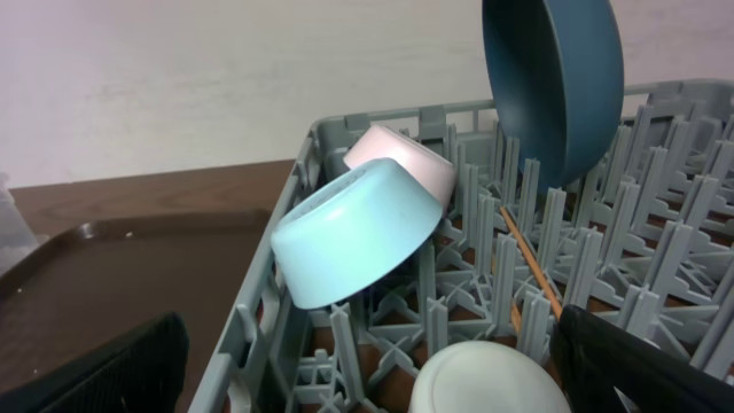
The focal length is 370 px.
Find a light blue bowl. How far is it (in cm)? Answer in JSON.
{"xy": [350, 233], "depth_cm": 20.5}
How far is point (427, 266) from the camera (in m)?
0.262
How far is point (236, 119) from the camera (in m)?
0.601
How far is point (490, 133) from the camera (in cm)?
47.5
